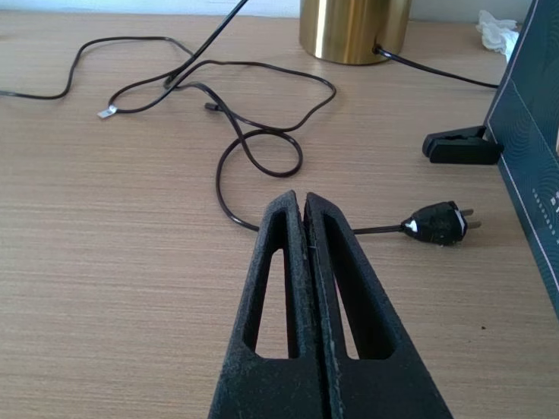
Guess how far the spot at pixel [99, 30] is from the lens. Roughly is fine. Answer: 24 inches
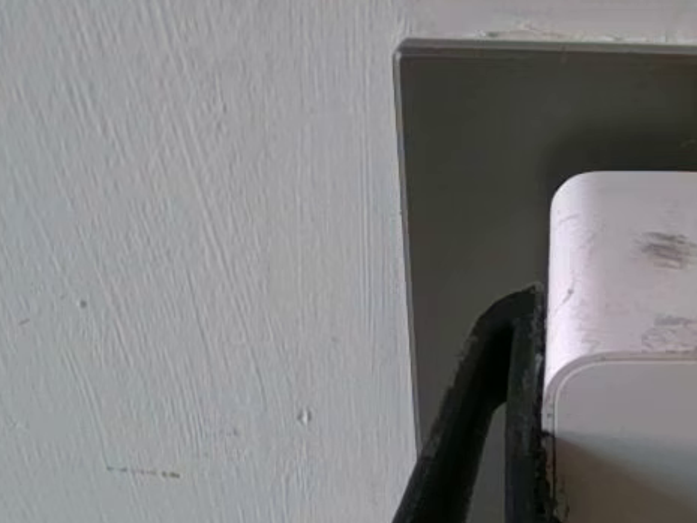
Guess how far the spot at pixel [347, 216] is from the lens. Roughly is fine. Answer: 6 inches
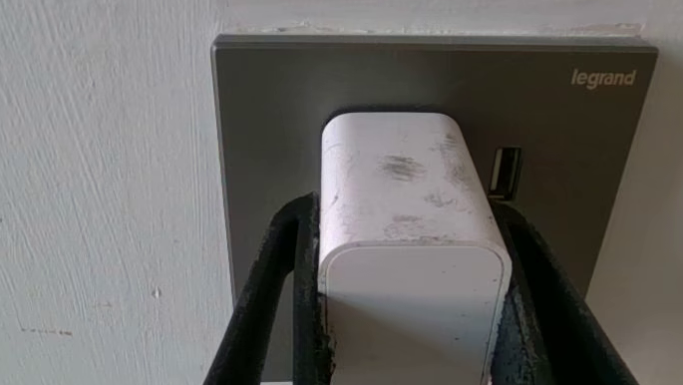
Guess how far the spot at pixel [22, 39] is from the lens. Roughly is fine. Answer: 5 inches
